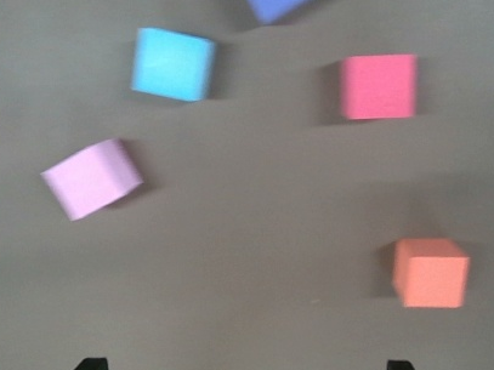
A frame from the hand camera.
How wide must the gripper open to fit around the red-pink block at pixel (379, 83), in m?
Answer: Around 0.070m
the orange block at pixel (431, 265), width
Measure in m.
Answer: Around 0.079m
How far does the pink block at pixel (98, 174) extend at its longest, in m?
Answer: Around 0.088m
Estimate depth: the pink block at pixel (98, 174). Measure in m.
Answer: Around 0.488m
the pink block at pixel (98, 174), width
Measure in m.
Answer: Around 0.061m
the depth at the red-pink block at pixel (379, 83), in m?
Answer: Around 0.455m
